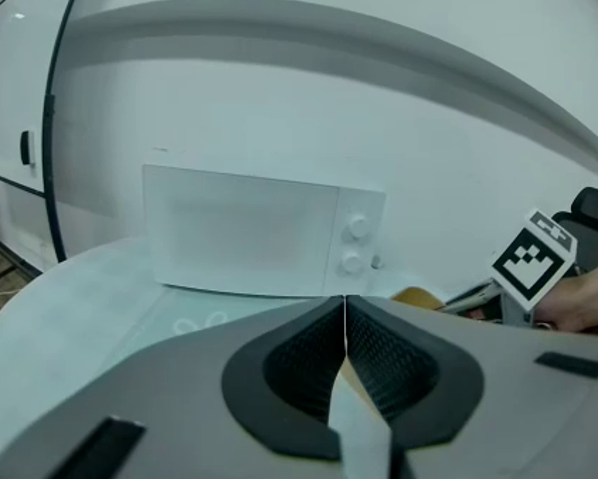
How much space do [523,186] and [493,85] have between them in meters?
0.513

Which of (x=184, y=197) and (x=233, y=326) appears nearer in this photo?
(x=233, y=326)

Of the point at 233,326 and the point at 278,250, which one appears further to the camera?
the point at 278,250

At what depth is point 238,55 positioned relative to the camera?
1.844 ft

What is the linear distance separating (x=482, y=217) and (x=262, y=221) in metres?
0.936

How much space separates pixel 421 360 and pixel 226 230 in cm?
37.1

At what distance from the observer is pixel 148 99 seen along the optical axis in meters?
0.637

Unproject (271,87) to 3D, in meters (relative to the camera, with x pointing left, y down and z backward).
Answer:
(0.111, -0.496, -0.601)

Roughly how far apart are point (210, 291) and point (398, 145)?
0.719 m

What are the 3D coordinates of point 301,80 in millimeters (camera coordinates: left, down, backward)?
(11, -520, -585)

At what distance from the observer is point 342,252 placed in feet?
1.364

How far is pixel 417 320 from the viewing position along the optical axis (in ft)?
0.259

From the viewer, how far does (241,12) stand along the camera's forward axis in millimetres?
444

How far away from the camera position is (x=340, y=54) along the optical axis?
0.535m

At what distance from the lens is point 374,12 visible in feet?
1.160

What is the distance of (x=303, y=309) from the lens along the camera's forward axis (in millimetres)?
103

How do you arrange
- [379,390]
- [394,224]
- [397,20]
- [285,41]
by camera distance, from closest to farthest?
[379,390] < [397,20] < [285,41] < [394,224]

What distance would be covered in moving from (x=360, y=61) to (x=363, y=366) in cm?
80.6

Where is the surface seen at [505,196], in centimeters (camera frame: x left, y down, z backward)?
(-92.6, -15.3, -68.6)

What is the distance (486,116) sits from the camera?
0.557 m

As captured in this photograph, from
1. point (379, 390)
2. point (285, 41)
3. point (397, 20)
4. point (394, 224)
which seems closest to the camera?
point (379, 390)

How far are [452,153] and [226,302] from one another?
87.7 cm
